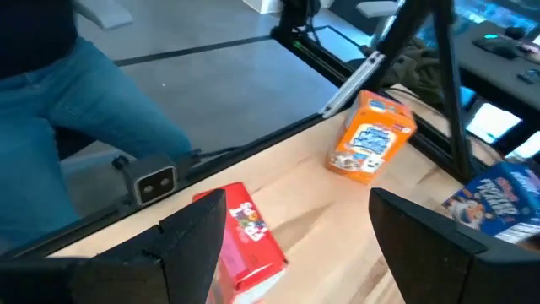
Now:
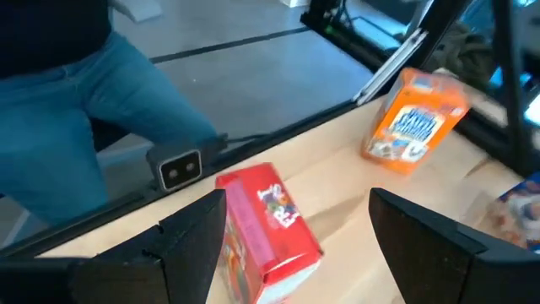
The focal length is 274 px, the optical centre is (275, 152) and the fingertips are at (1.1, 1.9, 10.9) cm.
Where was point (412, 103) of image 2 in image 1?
[368, 122]
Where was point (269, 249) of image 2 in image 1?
[241, 261]
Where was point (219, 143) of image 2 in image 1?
[193, 158]
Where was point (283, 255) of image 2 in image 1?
[253, 265]
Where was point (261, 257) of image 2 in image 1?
[234, 268]
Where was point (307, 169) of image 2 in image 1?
[276, 181]
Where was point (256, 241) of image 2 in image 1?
[229, 255]
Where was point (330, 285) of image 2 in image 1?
[295, 290]
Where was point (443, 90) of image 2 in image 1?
[394, 112]
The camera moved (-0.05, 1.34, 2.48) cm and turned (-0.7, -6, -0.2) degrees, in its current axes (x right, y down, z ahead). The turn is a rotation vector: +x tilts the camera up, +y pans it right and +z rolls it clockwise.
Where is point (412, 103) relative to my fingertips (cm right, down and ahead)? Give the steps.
Match in image 1: (368, 122)
Lens distortion: small
Without the rotation = (368, 122) rotated by (0.7, 6, 0.2) degrees = (402, 118)
Disparity in y = 118 - 103 = 15 px
Pixels from centre = 118 - 152 = -34 px
Depth = (focal length * move down - pixels from centre * move ahead) / disparity = (274 * 1.34 - (-34) * 2.48) / 15 = (367.16 - (-84.32)) / 15 = 451.48 / 15 = 30.1 cm
Right of the camera = (x - centre x) * depth / focal length = (412 - 275) * 30.1 / 274 = 15.0 cm
Down from the camera = (y - centre y) * depth / focal length = (103 - 152) * 30.1 / 274 = -5.4 cm
From the fingertips = (right, down, depth) - fingertips = (15.0, -5.4, 30.1) - (1.1, 1.9, 10.9) = (13.9, -7.3, 19.2) cm
Is that point where the fingertips would close? no
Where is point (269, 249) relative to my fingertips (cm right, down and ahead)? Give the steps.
Match in image 1: (241, 261)
Lens distortion: small
Without the rotation = (241, 261) rotated by (0.7, 6, 0.2) degrees = (270, 256)
Disparity in y = 256 - 249 = 7 px, too small to triangulate
Estimated depth ~ 14.8 cm
Right of the camera = (x - centre x) * depth / focal length = (269 - 275) * 14.8 / 274 = -0.3 cm
Down from the camera = (y - centre y) * depth / focal length = (249 - 152) * 14.8 / 274 = 5.2 cm
From the fingertips = (right, down, depth) - fingertips = (-0.3, 5.2, 14.8) - (1.1, 1.9, 10.9) = (-1.4, 3.3, 3.9) cm
Is that point where the fingertips would close? no
